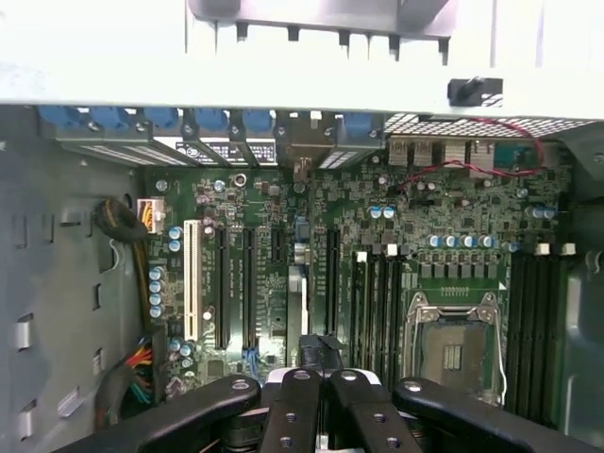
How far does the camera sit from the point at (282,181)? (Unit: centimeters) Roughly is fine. Approximately 27 cm.
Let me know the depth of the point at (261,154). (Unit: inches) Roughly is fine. Approximately 8 in.
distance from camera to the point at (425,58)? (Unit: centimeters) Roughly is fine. Approximately 29 cm.
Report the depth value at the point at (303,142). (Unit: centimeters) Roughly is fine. Approximately 16 cm.
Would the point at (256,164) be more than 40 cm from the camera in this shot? No.
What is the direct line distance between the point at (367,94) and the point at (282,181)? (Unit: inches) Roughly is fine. Approximately 6 in.
